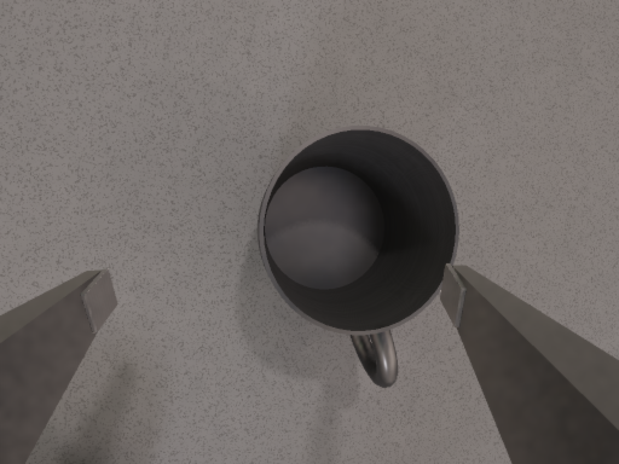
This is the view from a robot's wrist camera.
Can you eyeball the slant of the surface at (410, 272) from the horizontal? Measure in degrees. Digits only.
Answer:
85
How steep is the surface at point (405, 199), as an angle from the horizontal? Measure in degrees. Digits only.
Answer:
84
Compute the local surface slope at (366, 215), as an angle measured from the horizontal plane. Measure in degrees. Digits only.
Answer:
0
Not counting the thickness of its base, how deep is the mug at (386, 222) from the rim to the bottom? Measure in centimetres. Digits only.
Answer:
7
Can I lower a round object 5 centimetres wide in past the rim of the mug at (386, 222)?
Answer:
Yep
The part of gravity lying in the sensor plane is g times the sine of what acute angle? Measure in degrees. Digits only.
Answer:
12
